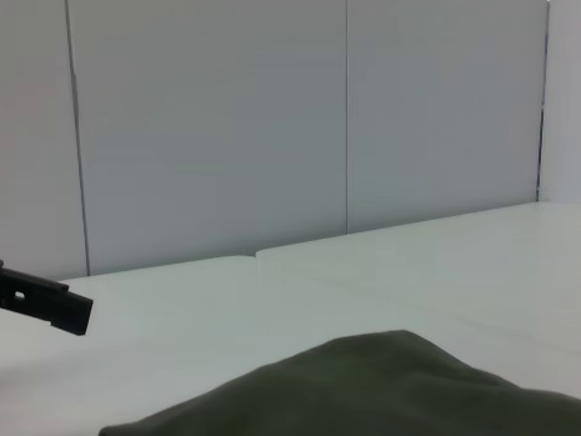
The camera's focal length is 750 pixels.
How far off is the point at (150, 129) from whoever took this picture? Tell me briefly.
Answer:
Looks like 90.3 cm.
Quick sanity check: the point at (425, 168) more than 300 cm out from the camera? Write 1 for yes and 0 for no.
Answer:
0
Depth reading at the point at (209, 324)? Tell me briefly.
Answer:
About 68.9 cm from the camera.
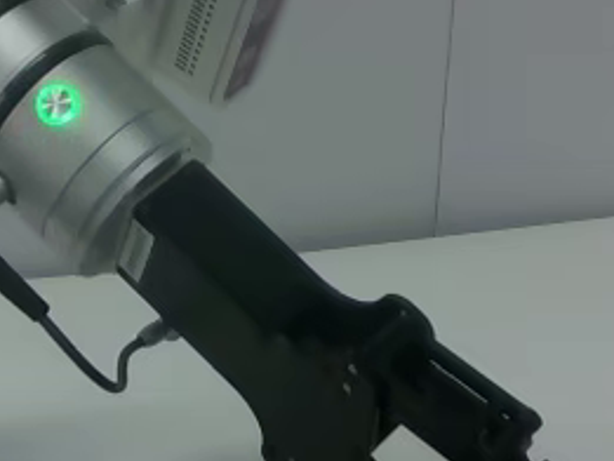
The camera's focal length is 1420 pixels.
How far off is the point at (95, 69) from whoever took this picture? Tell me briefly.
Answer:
Looks like 48.9 cm.
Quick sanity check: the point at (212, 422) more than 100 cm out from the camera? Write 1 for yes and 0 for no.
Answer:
0
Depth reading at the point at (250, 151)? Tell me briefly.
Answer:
About 101.3 cm from the camera.
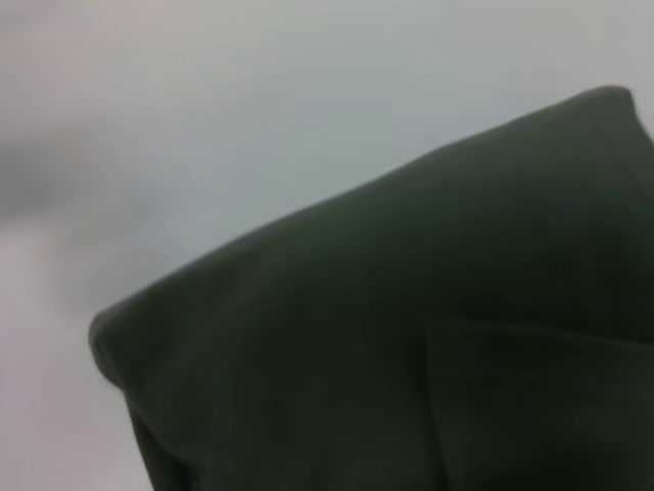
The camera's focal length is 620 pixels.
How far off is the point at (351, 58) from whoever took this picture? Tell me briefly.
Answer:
Looks like 29.1 cm.
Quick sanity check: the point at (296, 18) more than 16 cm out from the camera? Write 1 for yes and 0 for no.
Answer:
1
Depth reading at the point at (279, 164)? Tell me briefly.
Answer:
About 27.6 cm from the camera.
